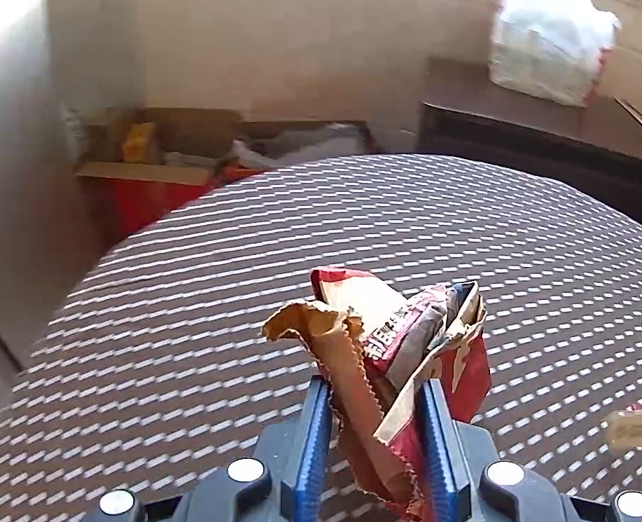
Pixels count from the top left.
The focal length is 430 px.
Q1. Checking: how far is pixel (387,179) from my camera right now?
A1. About 37.9 centimeters.

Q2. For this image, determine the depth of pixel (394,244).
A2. About 31.1 centimeters.

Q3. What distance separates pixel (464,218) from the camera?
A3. About 33.9 centimeters.

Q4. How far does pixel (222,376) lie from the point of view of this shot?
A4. About 22.7 centimeters.

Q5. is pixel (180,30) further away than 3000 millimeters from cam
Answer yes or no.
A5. No.

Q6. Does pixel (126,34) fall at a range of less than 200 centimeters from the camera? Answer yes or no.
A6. Yes.

